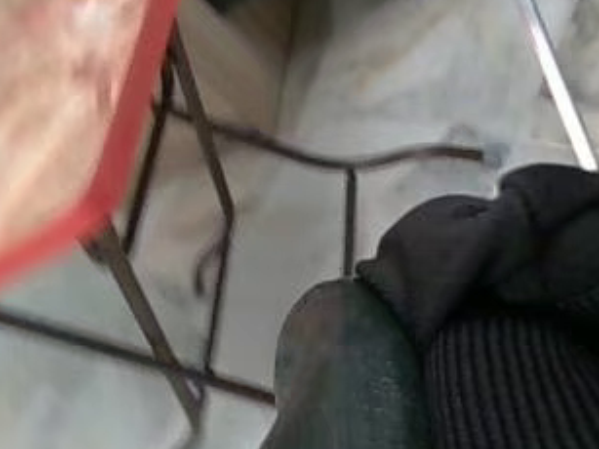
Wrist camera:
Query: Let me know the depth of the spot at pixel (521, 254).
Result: about 7.6cm
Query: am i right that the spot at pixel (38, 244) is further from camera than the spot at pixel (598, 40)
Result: no
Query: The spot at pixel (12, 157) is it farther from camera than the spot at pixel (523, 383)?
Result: yes
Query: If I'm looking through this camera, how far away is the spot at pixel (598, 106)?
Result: about 114.6cm
